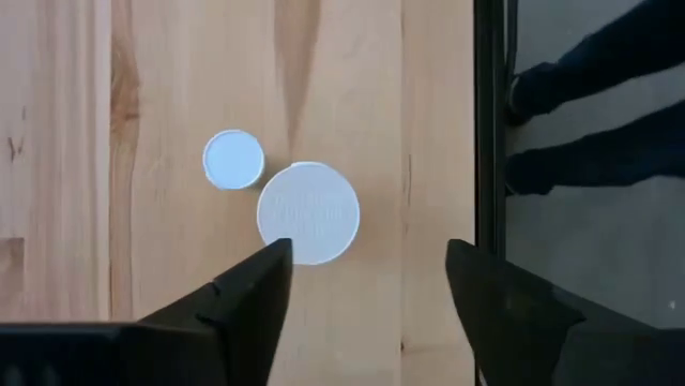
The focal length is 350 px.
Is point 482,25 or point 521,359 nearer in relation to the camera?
point 521,359

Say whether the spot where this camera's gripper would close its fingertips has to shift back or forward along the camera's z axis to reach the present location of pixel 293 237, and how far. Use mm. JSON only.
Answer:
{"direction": "forward", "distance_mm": 50}

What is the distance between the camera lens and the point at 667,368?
4.4 centimetres

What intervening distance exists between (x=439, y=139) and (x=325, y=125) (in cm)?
7.9

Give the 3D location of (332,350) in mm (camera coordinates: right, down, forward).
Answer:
(-8, 101, 227)

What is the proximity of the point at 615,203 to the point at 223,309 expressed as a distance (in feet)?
5.15

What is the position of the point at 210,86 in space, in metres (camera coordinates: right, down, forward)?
(-0.084, -0.068, 0.215)

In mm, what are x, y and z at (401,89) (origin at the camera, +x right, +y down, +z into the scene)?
(39, -72, 236)

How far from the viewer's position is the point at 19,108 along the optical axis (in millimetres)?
197

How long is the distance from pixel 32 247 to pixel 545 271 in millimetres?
1366

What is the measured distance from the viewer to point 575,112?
1.26 m

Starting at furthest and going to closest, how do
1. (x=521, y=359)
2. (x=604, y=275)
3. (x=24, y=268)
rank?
(x=604, y=275), (x=24, y=268), (x=521, y=359)

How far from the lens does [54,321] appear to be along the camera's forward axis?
19.9 centimetres

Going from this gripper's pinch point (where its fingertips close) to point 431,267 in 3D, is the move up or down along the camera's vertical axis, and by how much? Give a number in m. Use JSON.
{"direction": "down", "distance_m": 0.030}

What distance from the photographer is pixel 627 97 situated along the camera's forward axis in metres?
1.30

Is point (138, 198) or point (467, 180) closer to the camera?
point (138, 198)

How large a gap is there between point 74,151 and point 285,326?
165 mm

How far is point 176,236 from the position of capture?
0.21 metres

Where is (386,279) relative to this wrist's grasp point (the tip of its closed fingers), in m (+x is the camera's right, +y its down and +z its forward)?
(0.018, 0.037, 0.124)

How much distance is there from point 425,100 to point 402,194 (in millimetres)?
67

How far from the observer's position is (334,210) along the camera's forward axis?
6.41 inches

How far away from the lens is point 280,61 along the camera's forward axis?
0.22 metres

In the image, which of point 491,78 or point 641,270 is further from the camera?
point 641,270

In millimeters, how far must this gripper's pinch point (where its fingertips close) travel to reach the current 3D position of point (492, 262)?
35

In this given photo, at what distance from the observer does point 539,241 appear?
47.66 inches

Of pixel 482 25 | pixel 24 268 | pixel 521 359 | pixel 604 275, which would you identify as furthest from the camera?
pixel 604 275

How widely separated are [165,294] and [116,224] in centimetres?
5.1
